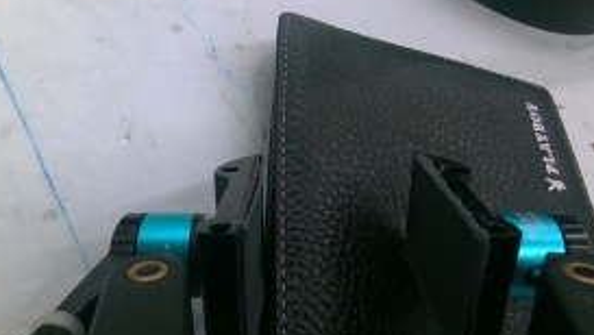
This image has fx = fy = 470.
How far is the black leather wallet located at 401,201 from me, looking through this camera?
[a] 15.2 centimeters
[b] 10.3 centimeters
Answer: b
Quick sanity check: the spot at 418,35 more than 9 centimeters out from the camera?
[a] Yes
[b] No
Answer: a
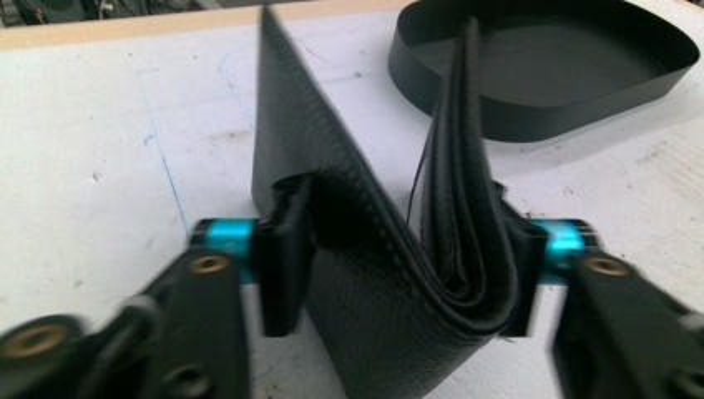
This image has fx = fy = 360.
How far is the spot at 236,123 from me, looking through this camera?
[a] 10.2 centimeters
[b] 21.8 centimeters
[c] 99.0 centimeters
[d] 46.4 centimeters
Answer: b
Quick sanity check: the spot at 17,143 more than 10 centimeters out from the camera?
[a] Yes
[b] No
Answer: a
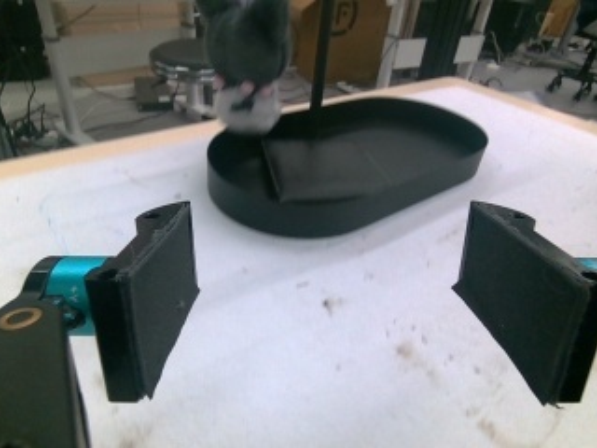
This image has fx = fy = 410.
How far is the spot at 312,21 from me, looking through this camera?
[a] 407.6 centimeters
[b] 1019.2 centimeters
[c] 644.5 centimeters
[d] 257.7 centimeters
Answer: d
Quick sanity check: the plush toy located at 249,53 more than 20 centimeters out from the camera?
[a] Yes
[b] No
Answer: a
